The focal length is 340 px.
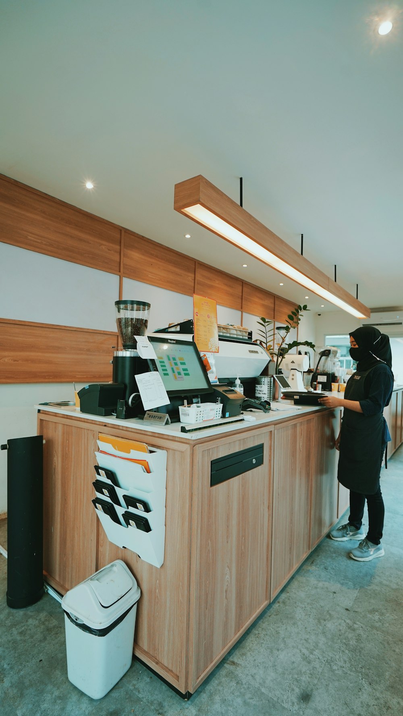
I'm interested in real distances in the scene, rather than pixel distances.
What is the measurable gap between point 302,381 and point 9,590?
2499mm

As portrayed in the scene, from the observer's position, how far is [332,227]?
12.8 feet

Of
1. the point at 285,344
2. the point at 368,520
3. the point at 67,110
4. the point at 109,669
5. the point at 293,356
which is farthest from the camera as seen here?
the point at 285,344

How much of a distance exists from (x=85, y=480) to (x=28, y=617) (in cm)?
76

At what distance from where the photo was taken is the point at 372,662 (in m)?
1.47

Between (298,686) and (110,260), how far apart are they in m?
3.63

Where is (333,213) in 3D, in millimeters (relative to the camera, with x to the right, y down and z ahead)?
(1368, -1504, 3541)

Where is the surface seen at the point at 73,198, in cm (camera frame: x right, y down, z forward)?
(-122, -152, 326)

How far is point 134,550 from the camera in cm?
136

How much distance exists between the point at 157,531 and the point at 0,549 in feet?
5.81

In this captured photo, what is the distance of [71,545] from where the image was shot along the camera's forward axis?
1.74 metres

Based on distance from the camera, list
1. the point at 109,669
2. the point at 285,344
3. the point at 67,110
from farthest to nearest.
the point at 285,344 > the point at 67,110 > the point at 109,669

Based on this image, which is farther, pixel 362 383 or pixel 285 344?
pixel 285 344

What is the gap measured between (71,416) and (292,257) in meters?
2.57

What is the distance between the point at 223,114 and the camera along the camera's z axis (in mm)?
2182

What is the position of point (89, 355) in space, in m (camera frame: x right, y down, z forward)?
(-1.16, -0.03, 3.52)

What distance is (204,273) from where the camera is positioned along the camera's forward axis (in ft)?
17.1

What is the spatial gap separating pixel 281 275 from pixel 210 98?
13.3 ft

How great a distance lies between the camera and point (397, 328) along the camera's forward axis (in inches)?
334

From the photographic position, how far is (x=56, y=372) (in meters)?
3.26

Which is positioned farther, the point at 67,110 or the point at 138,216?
the point at 138,216

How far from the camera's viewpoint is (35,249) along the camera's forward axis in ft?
10.0

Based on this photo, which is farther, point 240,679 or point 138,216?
point 138,216
